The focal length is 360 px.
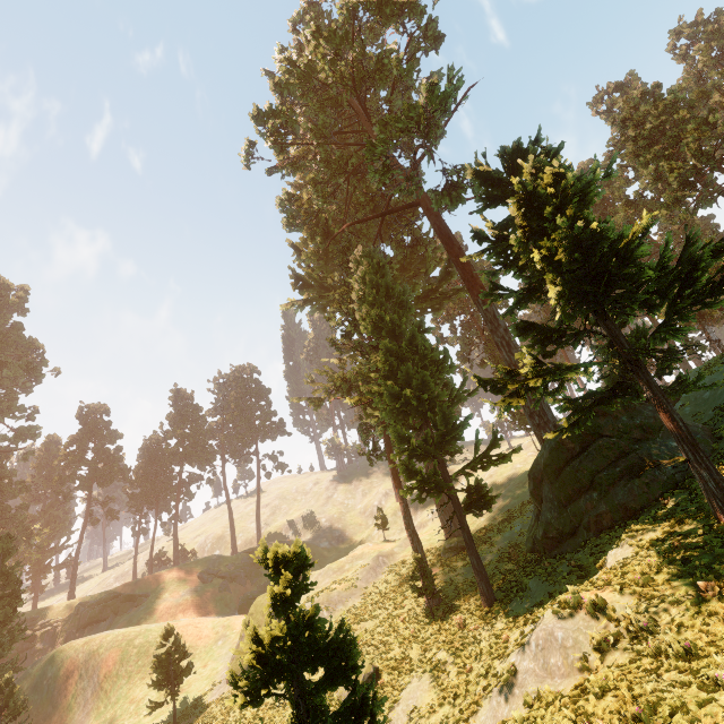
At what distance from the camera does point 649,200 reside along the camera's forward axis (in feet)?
153

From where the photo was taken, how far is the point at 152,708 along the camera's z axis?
25.3 meters

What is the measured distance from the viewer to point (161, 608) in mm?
44938

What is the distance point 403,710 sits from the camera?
14500 millimetres

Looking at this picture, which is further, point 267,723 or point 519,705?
point 267,723

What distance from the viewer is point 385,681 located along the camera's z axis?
17469 millimetres

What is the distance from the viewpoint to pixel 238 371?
7531cm

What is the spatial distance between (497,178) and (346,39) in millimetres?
18693

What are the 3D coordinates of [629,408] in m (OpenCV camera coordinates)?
(14.25, 2.50, 19.28)

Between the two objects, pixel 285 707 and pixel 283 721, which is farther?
pixel 285 707

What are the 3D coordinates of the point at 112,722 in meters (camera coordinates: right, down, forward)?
(-19.88, 28.71, 28.84)

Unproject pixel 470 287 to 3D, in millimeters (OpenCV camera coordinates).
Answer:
(7960, -5459, 26672)

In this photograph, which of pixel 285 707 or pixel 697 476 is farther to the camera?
pixel 285 707

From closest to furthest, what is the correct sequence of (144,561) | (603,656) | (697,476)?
(603,656) < (697,476) < (144,561)

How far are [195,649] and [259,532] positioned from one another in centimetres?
3023

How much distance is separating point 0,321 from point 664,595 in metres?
72.8

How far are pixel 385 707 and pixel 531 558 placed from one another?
11.5m

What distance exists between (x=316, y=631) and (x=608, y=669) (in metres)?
6.79

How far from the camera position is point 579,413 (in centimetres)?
1401

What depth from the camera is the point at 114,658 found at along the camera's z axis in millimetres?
34188

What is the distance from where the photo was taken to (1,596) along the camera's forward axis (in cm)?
3059

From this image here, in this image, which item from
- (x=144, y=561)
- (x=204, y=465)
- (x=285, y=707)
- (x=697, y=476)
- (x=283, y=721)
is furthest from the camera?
(x=144, y=561)

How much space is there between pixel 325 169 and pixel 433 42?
1361 cm
